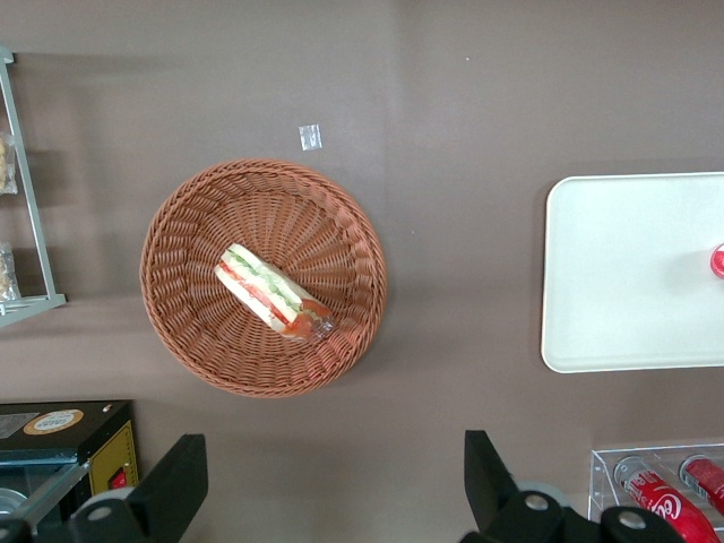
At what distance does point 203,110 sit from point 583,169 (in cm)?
48.9

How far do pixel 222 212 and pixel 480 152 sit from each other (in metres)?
0.336

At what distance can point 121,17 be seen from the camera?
52.4 cm

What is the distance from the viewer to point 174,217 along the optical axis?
1.700ft

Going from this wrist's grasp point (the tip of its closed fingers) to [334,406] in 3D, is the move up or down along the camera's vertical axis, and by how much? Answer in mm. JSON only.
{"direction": "down", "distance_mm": 129}

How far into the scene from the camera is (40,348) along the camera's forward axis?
0.597 m

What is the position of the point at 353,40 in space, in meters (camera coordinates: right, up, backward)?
(-0.015, 0.290, -0.533)

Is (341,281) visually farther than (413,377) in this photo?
No

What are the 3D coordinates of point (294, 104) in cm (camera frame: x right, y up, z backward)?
(-8.8, 21.6, -54.5)

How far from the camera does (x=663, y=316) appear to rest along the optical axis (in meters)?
0.598

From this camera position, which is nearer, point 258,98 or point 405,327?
point 258,98

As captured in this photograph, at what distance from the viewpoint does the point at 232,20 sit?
20.75 inches

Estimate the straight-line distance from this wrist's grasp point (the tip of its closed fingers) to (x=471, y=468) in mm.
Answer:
53

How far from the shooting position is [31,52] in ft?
1.739

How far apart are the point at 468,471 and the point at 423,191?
1.513 feet

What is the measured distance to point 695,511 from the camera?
55.8 cm

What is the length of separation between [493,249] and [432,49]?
262 mm

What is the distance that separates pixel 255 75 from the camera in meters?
0.538

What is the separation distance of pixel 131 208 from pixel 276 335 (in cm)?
24.9

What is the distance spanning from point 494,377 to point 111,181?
57.3 cm

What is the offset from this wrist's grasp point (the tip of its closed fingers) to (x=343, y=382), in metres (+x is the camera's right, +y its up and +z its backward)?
(-0.019, -0.094, -0.448)

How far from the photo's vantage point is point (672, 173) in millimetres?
565

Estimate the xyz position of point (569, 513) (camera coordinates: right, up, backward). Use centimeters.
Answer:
(4.7, -5.4, -10.0)

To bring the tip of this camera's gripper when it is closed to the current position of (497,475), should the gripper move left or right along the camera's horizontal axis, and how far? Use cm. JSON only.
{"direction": "right", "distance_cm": 4.7}

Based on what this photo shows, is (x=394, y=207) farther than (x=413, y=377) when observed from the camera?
No
